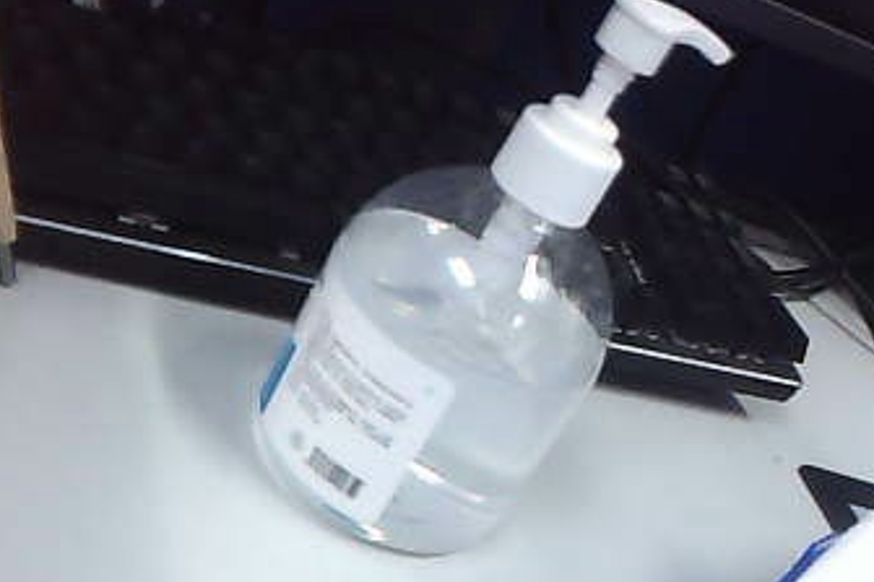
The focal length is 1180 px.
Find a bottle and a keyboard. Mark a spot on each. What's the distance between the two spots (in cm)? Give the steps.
Bottle: at (438, 375), depth ≈ 31.0 cm
Keyboard: at (269, 126), depth ≈ 42.9 cm
Offset across the image ≈ 11.7 cm
Depth offset = 42.9 − 31.0 = 11.9 cm
Distance = √(offset across the image² + depth offset²) = √(11.7² + 11.9²) = 16.7 cm
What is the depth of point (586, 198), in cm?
31.5
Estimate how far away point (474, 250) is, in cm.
31.0
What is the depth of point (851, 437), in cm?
58.0
